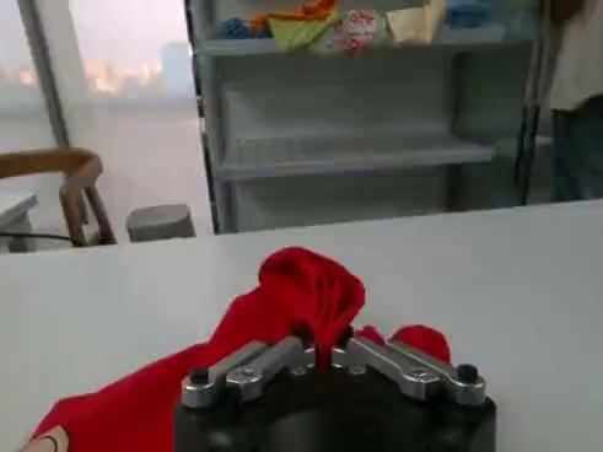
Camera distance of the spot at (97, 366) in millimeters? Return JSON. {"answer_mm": 336}
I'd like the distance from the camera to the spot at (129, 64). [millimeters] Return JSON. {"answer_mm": 1655}
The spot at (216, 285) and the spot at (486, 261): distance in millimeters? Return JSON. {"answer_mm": 314}
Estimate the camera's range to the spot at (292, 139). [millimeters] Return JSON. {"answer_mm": 1578}
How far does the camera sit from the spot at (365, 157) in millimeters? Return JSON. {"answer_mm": 1293}
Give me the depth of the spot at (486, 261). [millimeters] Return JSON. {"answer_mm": 475}
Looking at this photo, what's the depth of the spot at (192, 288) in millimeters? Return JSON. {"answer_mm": 452}
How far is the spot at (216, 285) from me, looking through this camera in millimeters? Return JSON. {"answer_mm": 455}
